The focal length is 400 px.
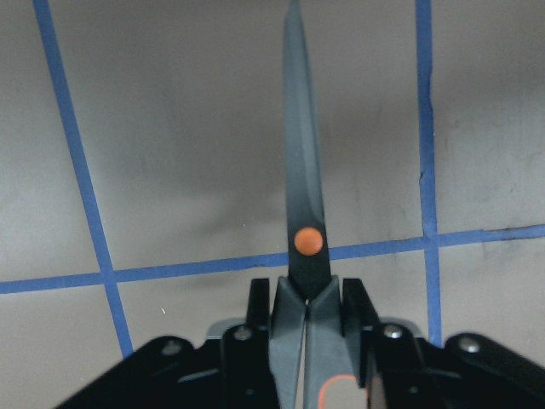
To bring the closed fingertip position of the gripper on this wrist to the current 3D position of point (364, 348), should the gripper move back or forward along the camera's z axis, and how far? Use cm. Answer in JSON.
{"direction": "back", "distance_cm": 4.1}

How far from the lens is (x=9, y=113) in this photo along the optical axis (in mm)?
268

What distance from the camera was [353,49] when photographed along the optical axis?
0.836 feet

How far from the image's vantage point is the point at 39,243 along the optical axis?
29.2 centimetres

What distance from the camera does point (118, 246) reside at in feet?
0.96

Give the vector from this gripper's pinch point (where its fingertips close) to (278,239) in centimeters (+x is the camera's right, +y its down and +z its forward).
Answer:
(-1.2, -1.3, 12.9)

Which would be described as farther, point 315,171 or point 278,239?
point 278,239

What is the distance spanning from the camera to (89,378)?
322 millimetres

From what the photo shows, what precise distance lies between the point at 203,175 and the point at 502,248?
0.729 ft

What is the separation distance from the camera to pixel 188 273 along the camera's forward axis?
0.30 meters

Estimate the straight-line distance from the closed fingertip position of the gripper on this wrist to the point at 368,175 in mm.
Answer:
139

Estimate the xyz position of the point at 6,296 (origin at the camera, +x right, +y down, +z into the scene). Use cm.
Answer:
(-21.0, 7.2, 30.4)

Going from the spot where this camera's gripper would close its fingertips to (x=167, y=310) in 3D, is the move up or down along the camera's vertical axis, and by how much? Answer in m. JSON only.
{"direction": "down", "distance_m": 0.044}

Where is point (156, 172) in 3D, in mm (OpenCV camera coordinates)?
(-86, -21, 277)

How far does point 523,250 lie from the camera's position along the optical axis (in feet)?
0.95

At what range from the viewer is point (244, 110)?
0.871 ft

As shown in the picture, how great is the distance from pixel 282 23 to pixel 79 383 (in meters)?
0.32

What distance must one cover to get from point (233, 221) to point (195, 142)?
6.2 cm

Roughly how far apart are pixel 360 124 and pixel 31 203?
23.8 centimetres

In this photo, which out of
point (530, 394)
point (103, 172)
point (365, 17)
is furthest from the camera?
point (103, 172)

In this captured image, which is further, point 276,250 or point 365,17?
point 276,250

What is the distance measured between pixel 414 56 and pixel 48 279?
30.5 centimetres

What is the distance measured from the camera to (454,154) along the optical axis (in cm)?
27.1

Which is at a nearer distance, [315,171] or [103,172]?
[315,171]

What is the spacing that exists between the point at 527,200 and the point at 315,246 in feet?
0.70

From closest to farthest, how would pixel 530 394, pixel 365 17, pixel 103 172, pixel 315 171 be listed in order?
pixel 530 394
pixel 315 171
pixel 365 17
pixel 103 172

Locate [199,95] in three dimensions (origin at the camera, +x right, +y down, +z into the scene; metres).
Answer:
(-0.053, -0.072, 0.263)
